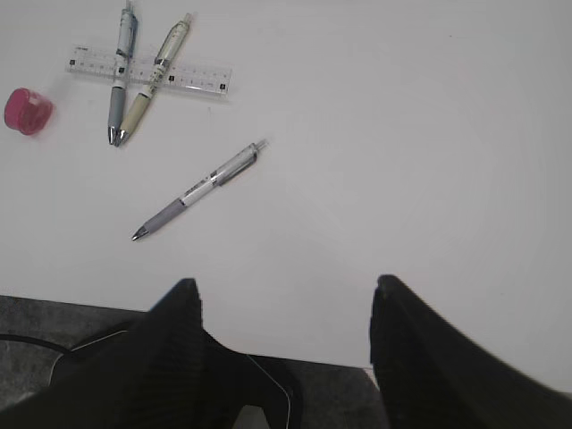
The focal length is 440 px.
L/R offset to the ruler from the tips?

Left: 71 mm.

By how much should the gripper move forward to bring its tips level with the pink sharpener?

308 mm.

From where this photo was taken, how far away is the ruler?

417 mm.

